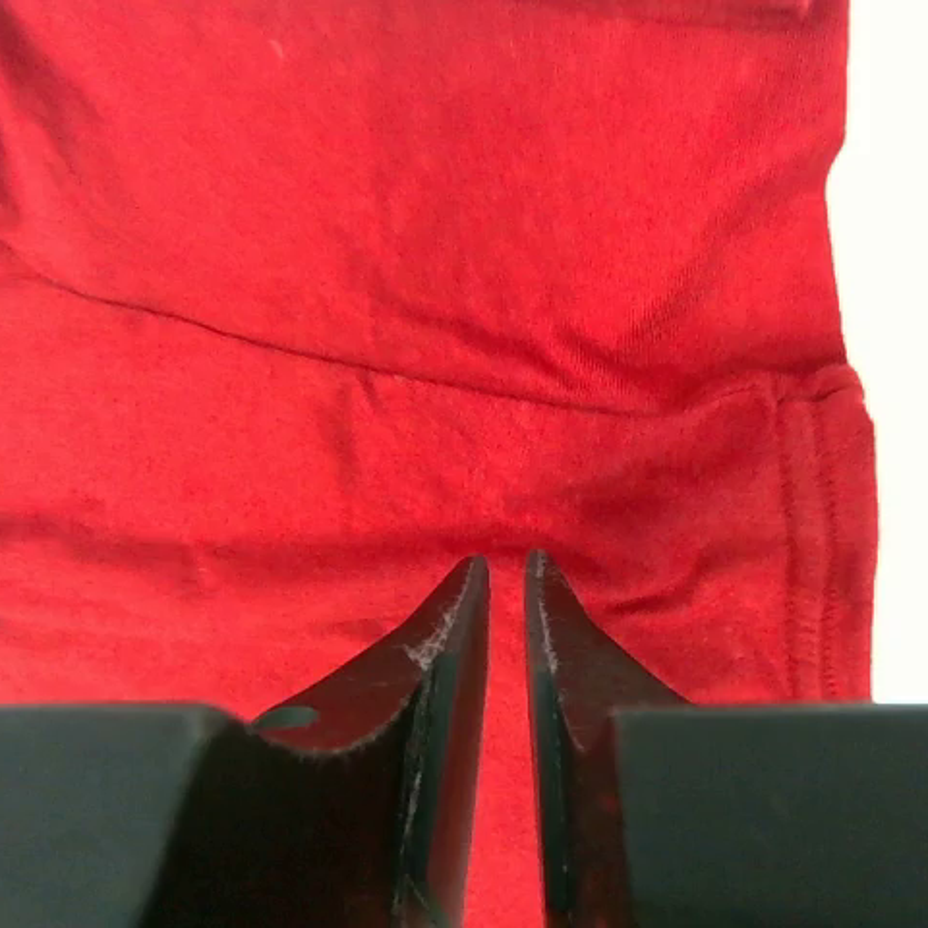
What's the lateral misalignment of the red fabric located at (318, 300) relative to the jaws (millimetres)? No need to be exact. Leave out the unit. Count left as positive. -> +45
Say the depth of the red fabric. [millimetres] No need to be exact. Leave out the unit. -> 181
